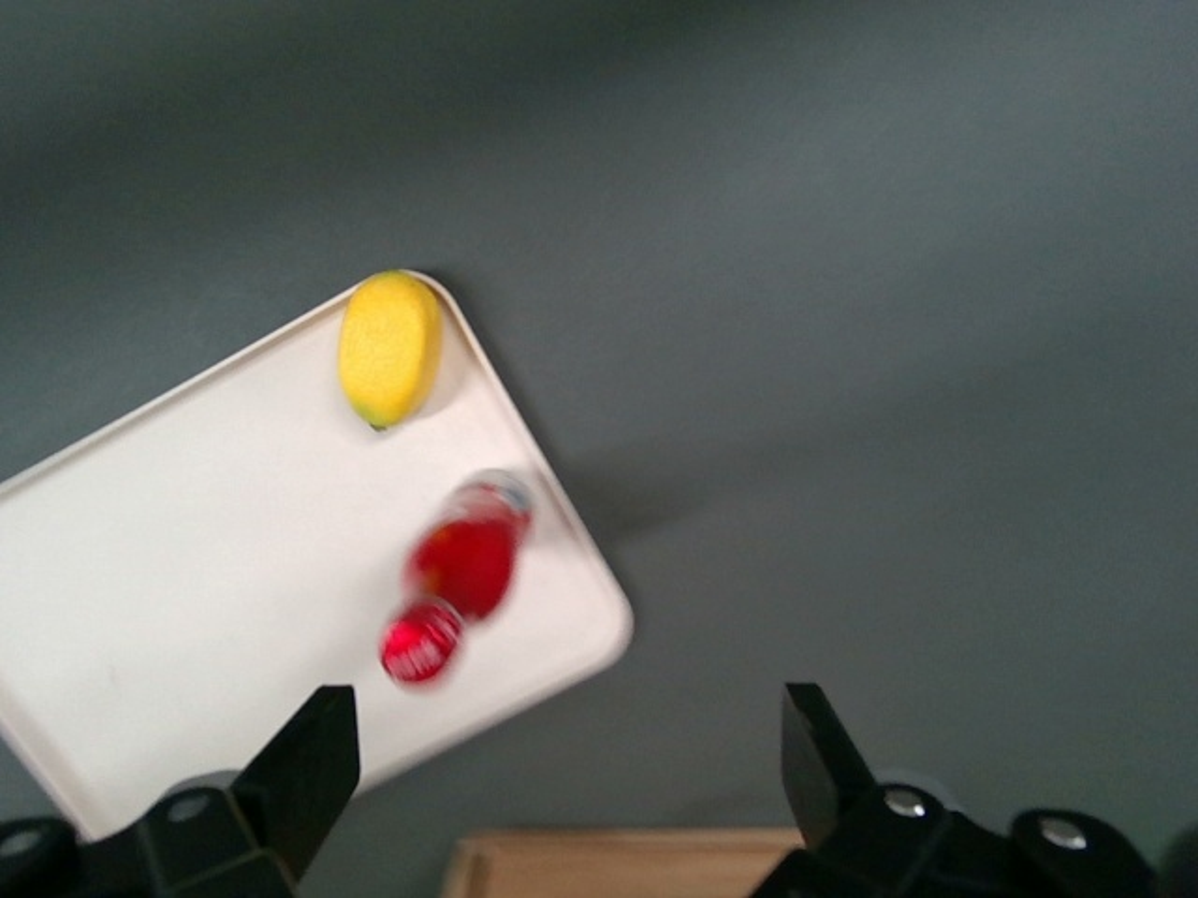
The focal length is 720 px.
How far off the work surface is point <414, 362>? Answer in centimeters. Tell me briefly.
Its height is 4.9 cm.
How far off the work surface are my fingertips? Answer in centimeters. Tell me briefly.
I'd estimate 27.8 cm.
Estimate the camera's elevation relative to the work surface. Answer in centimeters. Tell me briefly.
The camera is at 42.0 cm.
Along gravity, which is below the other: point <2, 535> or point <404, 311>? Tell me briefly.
Point <2, 535> is lower.
